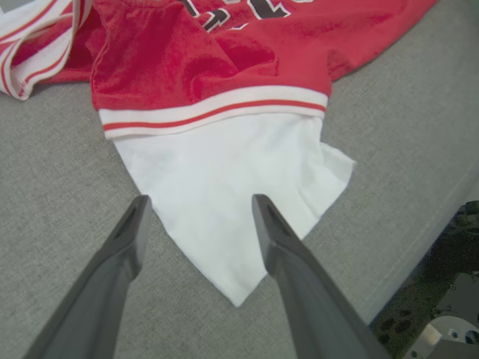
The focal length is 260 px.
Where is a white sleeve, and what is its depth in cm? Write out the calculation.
Location: (208, 162)
Opposite edges: (166, 230), (309, 116)
Size in the image = √((309 − 166)² + (230 − 116)²) = 183 px
Actual size ≈ 11.9 cm
Depth = focal length × actual size / size in the image = 260 × 11.9 / 183 = 16.9 cm
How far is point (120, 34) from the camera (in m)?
0.147
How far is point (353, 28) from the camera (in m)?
0.197
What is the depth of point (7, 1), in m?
0.248
